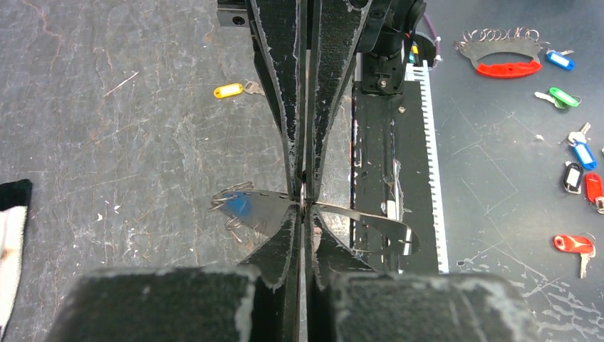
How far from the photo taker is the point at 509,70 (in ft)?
1.744

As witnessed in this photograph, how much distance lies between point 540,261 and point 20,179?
0.742 meters

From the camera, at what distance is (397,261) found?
0.409 meters

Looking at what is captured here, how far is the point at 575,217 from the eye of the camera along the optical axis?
1.429ft

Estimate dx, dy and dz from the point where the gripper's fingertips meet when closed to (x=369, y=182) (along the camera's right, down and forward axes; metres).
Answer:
(0.094, -0.004, 0.304)

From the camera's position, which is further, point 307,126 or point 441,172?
point 441,172

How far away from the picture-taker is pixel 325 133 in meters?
0.118

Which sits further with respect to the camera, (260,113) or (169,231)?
(260,113)

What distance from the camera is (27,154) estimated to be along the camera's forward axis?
0.460 meters

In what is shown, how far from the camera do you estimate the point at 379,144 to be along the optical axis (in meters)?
0.478

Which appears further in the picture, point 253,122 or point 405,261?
point 253,122

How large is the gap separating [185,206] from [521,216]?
47.8 centimetres

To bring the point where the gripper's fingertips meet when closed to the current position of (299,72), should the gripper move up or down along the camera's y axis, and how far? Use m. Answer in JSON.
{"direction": "up", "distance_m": 0.054}

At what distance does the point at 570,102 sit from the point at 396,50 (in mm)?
302

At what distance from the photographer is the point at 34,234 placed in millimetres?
415

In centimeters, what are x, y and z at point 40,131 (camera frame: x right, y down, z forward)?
(-41.6, -6.3, 47.7)

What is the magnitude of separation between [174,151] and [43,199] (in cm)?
19.0

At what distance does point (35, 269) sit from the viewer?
1.303ft

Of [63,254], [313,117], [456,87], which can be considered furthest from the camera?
[456,87]

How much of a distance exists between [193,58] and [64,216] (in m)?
0.316

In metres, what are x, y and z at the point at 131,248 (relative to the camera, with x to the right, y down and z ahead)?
(-0.236, 0.102, 0.410)

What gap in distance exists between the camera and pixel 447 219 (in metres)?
0.431

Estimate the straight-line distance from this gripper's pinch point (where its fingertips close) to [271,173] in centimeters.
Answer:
31.2

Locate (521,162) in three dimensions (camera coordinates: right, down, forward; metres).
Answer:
(0.330, -0.015, 0.469)

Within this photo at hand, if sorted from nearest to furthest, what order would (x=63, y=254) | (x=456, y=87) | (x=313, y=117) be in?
(x=313, y=117)
(x=63, y=254)
(x=456, y=87)

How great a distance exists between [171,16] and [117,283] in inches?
26.29

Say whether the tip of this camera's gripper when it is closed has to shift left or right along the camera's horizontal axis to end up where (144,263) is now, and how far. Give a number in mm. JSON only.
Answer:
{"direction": "left", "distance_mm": 212}
